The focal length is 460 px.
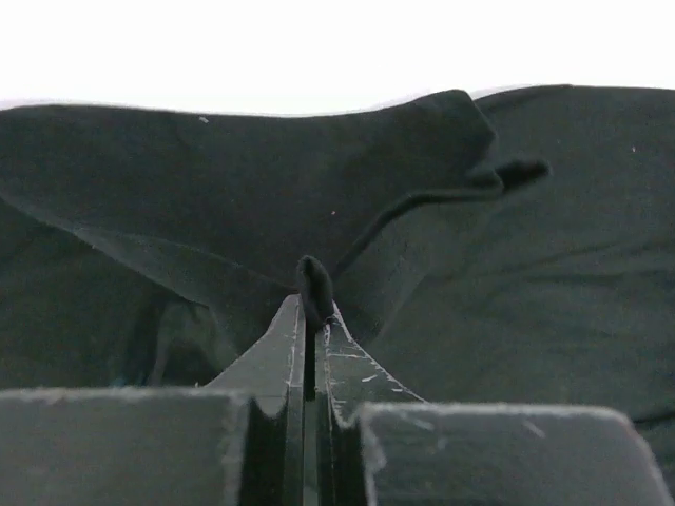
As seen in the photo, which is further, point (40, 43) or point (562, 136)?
point (562, 136)

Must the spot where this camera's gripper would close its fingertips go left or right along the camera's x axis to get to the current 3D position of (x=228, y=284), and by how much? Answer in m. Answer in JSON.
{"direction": "left", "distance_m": 0.050}

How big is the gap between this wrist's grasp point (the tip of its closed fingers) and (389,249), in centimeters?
12.4

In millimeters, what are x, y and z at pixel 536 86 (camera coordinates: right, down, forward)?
(109, -92, 257)

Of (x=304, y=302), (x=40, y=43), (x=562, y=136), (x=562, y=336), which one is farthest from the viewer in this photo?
(x=562, y=336)

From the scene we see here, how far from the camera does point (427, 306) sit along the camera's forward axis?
0.293m

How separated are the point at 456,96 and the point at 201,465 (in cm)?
24.5

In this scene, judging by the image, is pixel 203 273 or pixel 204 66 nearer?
pixel 204 66

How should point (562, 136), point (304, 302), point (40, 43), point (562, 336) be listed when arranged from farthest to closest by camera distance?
point (562, 336), point (562, 136), point (40, 43), point (304, 302)

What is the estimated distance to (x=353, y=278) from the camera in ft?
0.868

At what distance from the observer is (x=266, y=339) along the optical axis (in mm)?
106

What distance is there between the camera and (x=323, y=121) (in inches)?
9.37

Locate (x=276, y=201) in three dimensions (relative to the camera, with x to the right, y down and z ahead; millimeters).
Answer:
(-33, -28, 247)

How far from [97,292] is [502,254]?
0.239 metres

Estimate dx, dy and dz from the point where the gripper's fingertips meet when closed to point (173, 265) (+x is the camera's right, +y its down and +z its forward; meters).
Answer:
(-0.078, -0.013, 0.089)

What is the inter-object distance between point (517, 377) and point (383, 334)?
0.109m

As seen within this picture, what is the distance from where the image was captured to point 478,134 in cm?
25.3

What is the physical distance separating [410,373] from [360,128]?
0.163 meters

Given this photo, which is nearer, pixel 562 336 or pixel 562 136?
pixel 562 136

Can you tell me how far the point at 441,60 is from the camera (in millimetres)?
240

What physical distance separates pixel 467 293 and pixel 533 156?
3.59 inches

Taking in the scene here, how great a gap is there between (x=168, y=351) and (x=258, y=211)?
95mm

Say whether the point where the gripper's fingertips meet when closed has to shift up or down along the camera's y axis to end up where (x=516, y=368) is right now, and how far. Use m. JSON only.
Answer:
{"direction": "down", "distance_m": 0.061}

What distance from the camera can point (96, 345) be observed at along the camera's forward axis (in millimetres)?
244

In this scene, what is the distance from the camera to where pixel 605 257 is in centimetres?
30.9

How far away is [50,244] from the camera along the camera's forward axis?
225 millimetres

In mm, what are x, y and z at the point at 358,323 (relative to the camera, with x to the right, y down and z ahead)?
(12, 42, 272)
